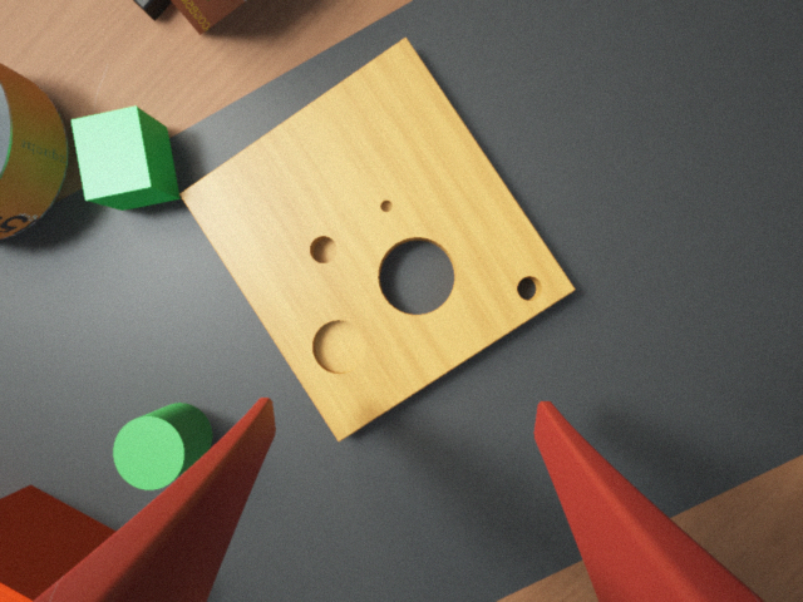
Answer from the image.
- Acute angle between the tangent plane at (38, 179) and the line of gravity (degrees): 0
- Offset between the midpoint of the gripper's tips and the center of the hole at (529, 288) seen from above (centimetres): 7.2
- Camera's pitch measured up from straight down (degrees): 3
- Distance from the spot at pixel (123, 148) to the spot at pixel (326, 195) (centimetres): 9.0
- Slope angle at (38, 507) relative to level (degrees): 90
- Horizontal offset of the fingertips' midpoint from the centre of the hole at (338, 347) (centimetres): 3.8
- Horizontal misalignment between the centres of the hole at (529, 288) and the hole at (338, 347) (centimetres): 8.9
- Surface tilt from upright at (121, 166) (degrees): 90
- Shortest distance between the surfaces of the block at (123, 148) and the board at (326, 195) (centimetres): 0.5
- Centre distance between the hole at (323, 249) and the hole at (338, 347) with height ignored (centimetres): 4.5
